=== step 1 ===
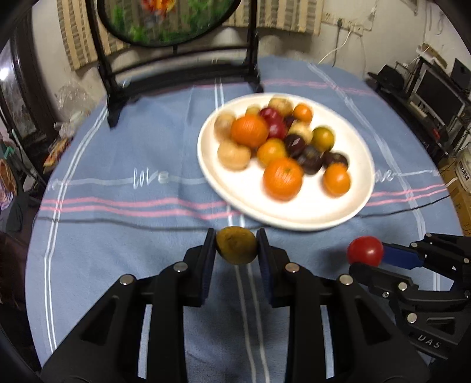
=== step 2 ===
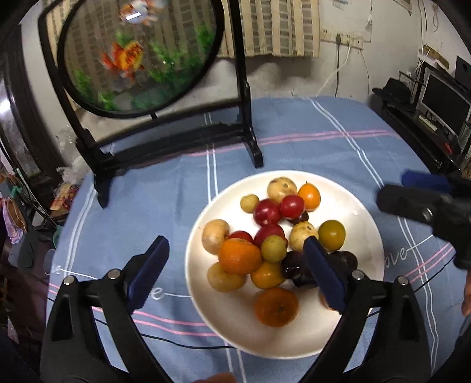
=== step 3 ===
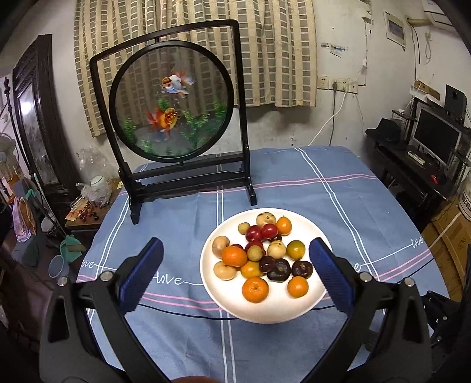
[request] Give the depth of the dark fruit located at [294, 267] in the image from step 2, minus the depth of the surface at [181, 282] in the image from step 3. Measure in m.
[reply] -0.141
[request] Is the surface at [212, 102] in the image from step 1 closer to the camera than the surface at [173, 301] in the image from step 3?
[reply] No.
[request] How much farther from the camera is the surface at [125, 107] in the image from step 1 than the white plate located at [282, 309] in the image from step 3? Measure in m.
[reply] 0.112
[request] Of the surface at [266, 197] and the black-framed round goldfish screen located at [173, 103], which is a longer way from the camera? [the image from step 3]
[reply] surface at [266, 197]
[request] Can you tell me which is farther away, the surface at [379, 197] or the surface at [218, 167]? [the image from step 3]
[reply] surface at [218, 167]
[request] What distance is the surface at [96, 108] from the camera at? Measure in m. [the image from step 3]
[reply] 0.858
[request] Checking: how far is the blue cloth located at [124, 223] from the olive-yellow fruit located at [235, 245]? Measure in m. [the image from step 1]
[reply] 0.167
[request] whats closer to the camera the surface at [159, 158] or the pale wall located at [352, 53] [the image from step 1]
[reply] surface at [159, 158]
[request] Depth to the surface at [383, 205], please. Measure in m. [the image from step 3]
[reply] 0.391
